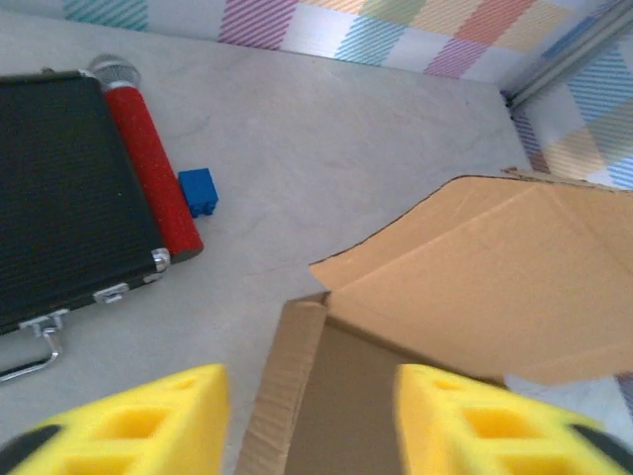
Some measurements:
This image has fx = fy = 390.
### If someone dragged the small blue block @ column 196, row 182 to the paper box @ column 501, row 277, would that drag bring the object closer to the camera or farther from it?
closer

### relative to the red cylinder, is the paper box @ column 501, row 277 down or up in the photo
down

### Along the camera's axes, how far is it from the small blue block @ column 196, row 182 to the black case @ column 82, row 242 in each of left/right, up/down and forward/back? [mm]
64 millimeters left, 61 millimeters down, 93 millimeters back

